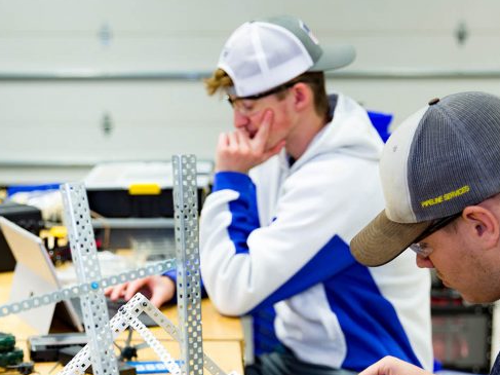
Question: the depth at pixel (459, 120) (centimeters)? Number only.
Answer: 180.5

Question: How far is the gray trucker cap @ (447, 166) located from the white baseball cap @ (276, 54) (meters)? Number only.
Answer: 0.982

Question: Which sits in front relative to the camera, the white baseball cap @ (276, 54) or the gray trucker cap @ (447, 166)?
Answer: gray trucker cap

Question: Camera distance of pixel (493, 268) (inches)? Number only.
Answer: 71.4

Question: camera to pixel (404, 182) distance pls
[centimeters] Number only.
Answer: 182.2

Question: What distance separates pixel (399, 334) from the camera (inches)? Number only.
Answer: 105.9

